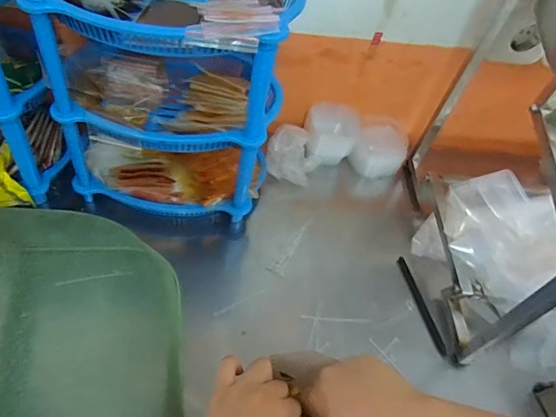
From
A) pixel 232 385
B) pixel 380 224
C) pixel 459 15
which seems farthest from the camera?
pixel 380 224

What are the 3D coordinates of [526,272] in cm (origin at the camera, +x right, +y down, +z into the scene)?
(32.4, 8.2, 62.6)

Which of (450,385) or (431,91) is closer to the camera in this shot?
(450,385)

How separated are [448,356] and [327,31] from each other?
1.521ft

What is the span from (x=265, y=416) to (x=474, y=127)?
2.315 feet

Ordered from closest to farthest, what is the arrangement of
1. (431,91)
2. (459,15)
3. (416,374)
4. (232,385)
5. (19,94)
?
1. (232,385)
2. (19,94)
3. (416,374)
4. (459,15)
5. (431,91)

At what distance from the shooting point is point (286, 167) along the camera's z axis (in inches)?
27.23

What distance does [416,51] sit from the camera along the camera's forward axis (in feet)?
2.210

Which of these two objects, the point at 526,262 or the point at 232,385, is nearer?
the point at 232,385

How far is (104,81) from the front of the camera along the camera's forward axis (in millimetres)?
514

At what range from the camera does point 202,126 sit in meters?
0.508

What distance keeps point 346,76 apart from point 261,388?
498 millimetres

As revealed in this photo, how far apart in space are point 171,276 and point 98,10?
0.327 metres

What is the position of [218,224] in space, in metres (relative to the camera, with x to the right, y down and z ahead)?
(-0.091, 0.023, 0.656)

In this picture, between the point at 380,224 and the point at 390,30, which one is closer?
the point at 390,30

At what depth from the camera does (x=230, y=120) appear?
51.2cm

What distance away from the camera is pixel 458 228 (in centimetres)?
63.5

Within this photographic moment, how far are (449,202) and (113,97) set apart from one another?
20.00 inches

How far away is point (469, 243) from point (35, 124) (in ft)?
2.143

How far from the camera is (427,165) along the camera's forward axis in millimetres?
967

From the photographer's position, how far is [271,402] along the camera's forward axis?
36.4cm

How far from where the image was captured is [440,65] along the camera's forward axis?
697 mm

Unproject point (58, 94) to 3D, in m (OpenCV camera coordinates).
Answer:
(-0.251, -0.130, 0.465)
